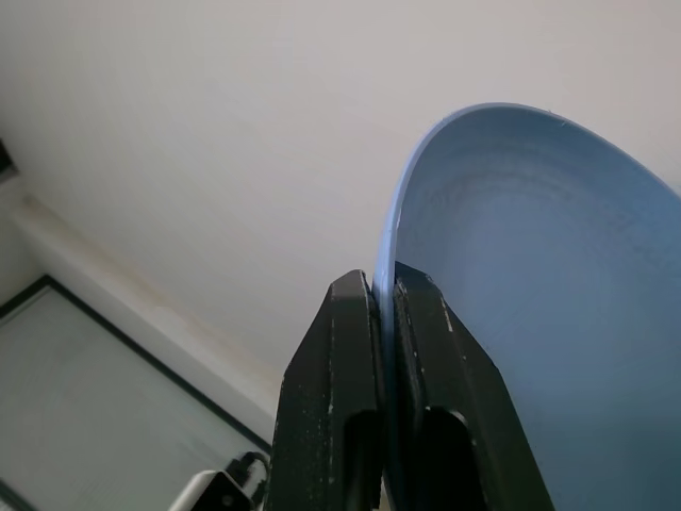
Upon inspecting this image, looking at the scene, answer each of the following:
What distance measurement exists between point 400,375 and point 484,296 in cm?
7.6

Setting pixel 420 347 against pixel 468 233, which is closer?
pixel 420 347

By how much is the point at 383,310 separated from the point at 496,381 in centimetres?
2.4

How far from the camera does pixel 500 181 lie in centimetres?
15.4

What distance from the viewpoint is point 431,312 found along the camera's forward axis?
0.243 feet

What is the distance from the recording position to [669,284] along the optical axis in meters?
0.171

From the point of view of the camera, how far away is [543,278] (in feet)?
0.503

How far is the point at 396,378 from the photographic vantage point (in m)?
0.072

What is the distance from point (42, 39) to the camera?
908mm

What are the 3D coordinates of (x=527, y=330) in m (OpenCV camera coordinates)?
(0.064, 0.025, 0.139)

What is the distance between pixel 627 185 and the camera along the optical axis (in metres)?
0.173

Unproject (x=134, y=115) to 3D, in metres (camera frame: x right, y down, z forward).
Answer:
(-0.444, -0.308, 0.910)

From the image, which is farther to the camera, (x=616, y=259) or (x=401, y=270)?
(x=616, y=259)

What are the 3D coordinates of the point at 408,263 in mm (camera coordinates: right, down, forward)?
(21, 2, 120)

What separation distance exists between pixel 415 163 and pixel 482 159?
0.049m

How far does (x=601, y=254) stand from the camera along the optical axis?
0.565ft

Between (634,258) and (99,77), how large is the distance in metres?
1.036

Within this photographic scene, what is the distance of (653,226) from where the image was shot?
17.4 cm

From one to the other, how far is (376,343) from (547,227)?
123 mm

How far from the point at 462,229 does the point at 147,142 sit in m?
0.962

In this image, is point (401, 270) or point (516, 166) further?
point (516, 166)
